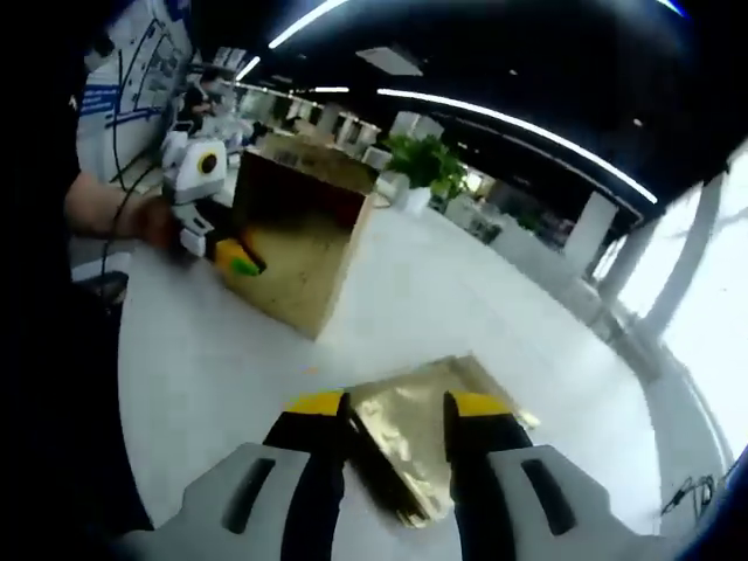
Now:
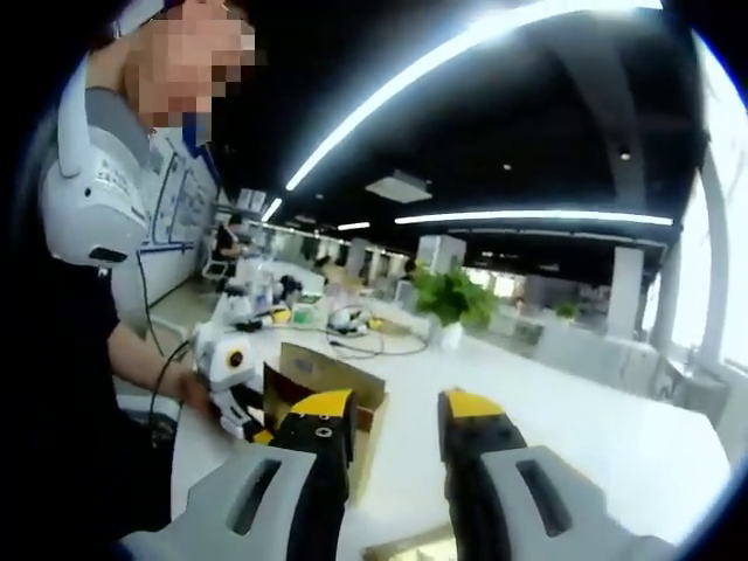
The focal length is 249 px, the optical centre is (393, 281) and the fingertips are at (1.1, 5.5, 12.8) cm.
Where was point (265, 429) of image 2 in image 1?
[232, 238]
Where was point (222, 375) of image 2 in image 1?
[190, 183]
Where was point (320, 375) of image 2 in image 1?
[305, 170]
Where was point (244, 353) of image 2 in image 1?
[219, 157]
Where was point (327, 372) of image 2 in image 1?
[314, 168]
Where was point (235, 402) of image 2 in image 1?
[199, 215]
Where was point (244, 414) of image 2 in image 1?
[208, 224]
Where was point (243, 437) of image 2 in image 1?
[204, 253]
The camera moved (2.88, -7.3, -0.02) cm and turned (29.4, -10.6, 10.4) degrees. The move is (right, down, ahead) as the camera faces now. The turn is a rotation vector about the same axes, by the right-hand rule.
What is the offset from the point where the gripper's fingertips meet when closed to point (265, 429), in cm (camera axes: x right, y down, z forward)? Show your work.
Same point in image 1: (232, 238)
Lens distortion: too large to triangulate
Estimated depth ≈ 21.7 cm
Right of the camera ≈ -14.5 cm
Down from the camera ≈ 16.8 cm
Offset = (right, down, depth) - fingertips = (-14.5, 16.8, 21.7) - (1.1, 5.5, 12.8) = (-15.6, 11.3, 8.9) cm
Between the fingers? no
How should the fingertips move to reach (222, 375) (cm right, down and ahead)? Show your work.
Same point in image 1: (190, 183)
Lens distortion: too large to triangulate
Estimated depth ≈ 24.0 cm
Right of the camera ≈ -21.4 cm
Down from the camera ≈ 11.9 cm
Offset = (right, down, depth) - fingertips = (-21.4, 11.9, 24.0) - (1.1, 5.5, 12.8) = (-22.5, 6.4, 11.2) cm
Between the fingers? no
